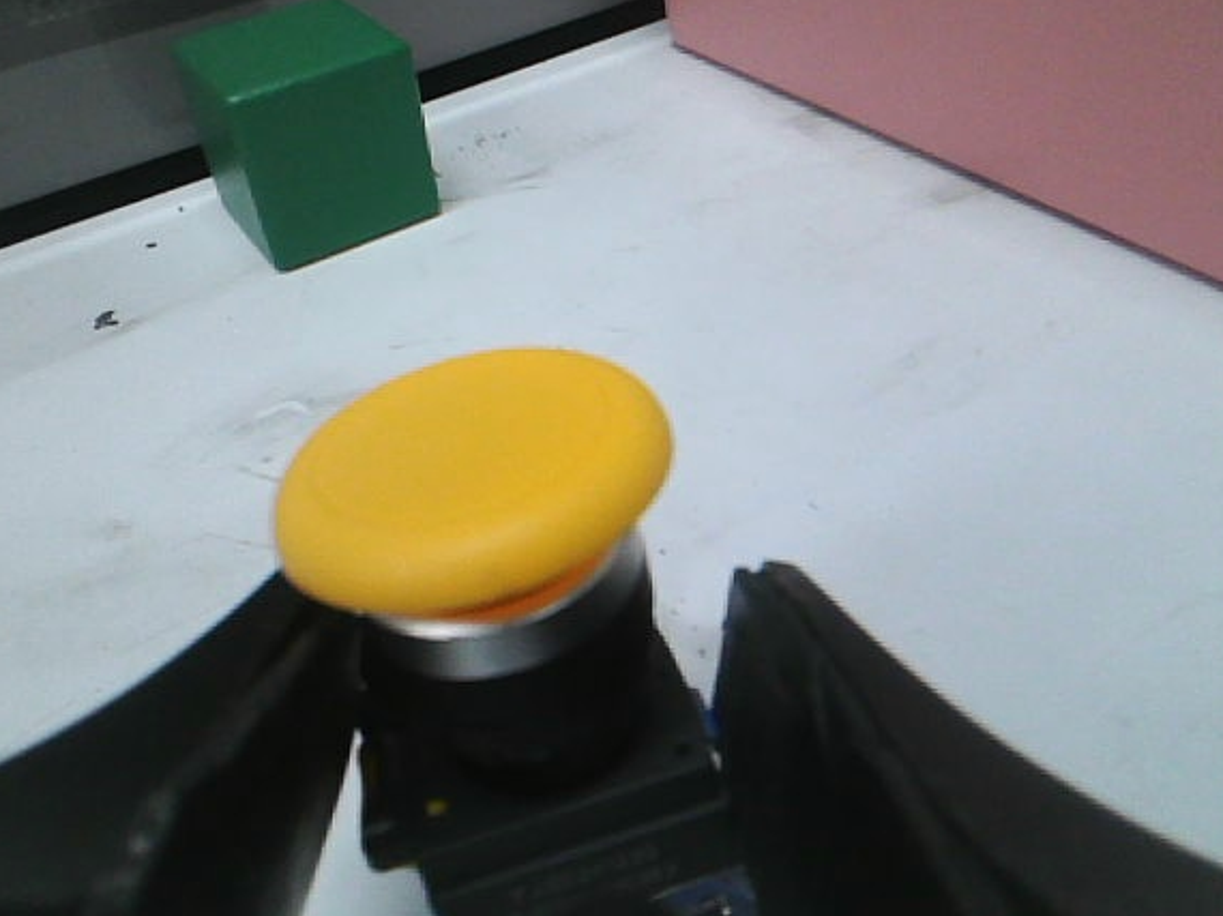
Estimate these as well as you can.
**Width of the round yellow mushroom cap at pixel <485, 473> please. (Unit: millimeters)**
39

